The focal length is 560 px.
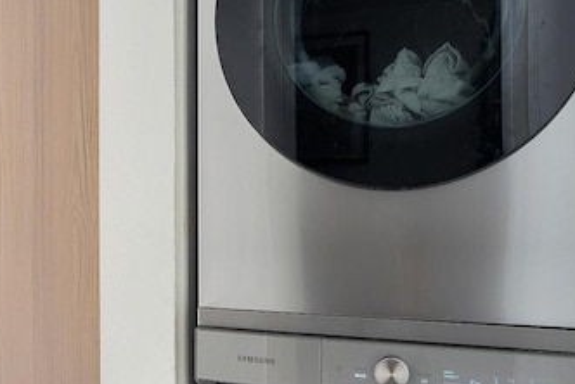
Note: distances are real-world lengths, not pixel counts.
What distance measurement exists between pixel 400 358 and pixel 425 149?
262 mm

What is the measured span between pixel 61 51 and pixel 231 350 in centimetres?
57

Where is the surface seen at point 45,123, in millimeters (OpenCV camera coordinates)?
(-418, -119, 918)

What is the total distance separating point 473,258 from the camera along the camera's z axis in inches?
28.3

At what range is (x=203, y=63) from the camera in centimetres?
79

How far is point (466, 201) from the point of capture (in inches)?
28.4

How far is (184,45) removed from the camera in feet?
2.65

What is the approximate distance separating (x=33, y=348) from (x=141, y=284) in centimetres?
30

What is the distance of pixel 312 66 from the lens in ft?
2.51

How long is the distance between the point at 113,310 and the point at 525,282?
54 centimetres

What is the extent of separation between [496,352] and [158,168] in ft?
1.59

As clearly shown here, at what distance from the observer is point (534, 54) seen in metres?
0.71

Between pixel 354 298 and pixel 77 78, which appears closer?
pixel 354 298

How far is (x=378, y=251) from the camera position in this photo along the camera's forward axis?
74cm

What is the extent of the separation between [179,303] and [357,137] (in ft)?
1.10

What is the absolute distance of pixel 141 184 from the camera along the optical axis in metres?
0.79

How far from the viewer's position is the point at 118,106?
2.62 ft

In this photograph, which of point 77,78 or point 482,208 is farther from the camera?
point 77,78

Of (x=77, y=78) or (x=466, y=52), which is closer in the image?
(x=466, y=52)

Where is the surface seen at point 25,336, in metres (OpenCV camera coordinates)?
(-0.46, 0.25, 0.92)

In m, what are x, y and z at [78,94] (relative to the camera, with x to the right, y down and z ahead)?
(-0.35, -0.17, 0.90)
